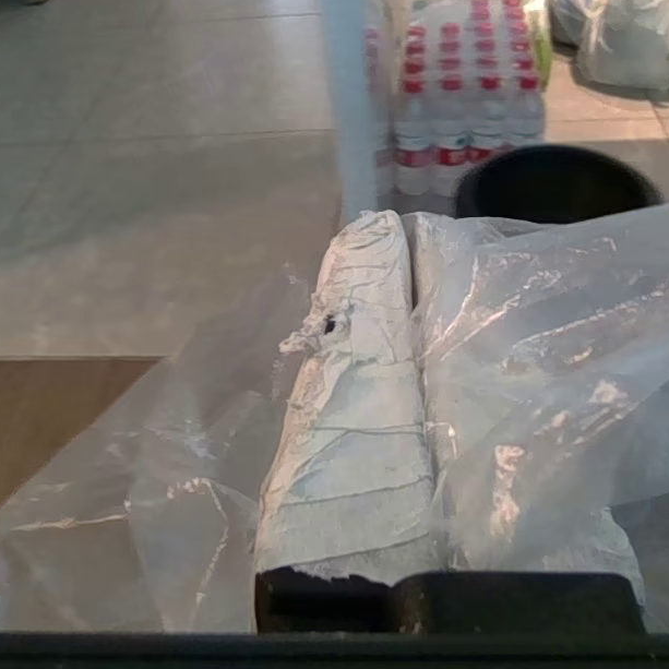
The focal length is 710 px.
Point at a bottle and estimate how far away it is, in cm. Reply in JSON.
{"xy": [411, 116], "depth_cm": 116.0}
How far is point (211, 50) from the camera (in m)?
1.797
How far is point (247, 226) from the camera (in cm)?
123.4
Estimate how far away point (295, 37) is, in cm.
180.9
